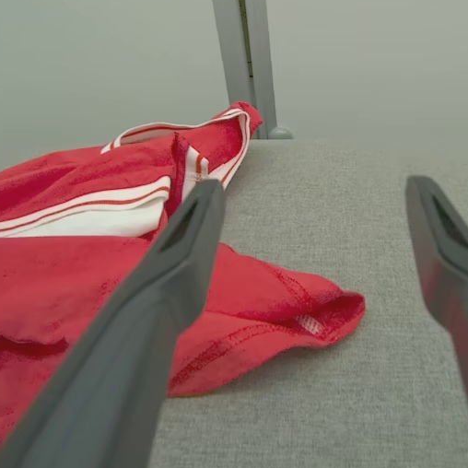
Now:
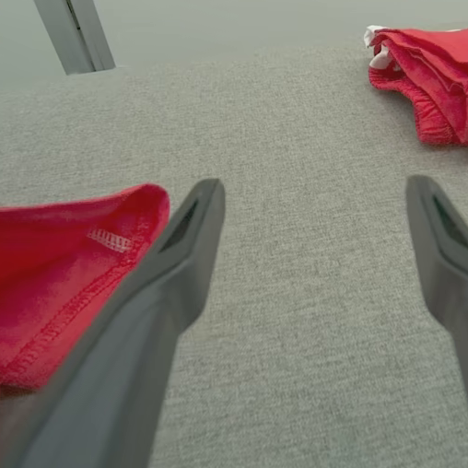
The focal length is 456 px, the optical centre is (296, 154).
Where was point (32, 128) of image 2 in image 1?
[250, 192]
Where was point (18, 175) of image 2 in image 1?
[247, 238]
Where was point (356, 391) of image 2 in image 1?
out of view
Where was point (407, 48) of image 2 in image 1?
out of view
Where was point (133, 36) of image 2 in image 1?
[299, 103]
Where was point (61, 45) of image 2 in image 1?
hidden
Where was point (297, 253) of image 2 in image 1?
out of view
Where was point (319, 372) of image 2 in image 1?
out of view
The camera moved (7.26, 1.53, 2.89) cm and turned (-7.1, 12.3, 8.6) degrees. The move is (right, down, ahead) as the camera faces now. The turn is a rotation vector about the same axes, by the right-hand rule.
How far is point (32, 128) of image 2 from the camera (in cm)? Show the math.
In image 1: (250, 192)
Lens distortion: small
Without the rotation = (250, 192) rotated by (7.1, -12.3, -8.6) degrees = (150, 150)
Disparity in x = 150 − 32 = 118 px
Pixels from centre = 150 − 296 = -146 px
Depth = (focal length × move right − pixels from centre × move ahead) / disparity = (456 × 7.26 − (-146) × 2.89) / 118 = (3310.56 − (-421.94)) / 118 = 3732.5 / 118 = 31.6 cm
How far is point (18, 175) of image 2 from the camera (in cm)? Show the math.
In image 1: (247, 238)
Lens distortion: small
Without the rotation = (247, 238) rotated by (7.1, -12.3, -8.6) degrees = (155, 197)
Disparity in x = 155 − 18 = 137 px
Pixels from centre = 155 − 296 = -141 px
Depth = (focal length × move right − pixels from centre × move ahead) / disparity = (456 × 7.26 − (-141) × 2.89) / 137 = (3310.56 − (-407.49)) / 137 = 3718.05 / 137 = 27.1 cm
